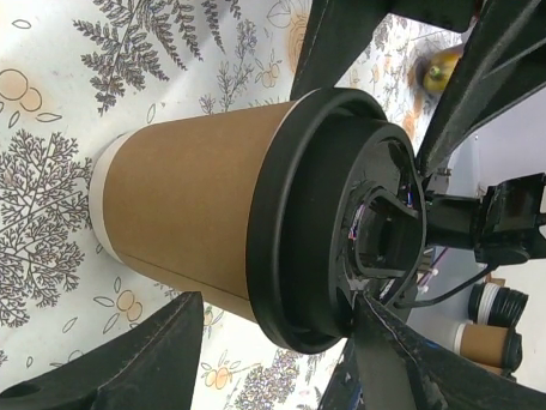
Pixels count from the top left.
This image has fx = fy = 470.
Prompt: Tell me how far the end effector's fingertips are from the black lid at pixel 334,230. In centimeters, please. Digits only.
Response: 3.6

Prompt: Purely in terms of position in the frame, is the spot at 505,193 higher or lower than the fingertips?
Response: higher

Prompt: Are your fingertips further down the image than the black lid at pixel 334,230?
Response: yes

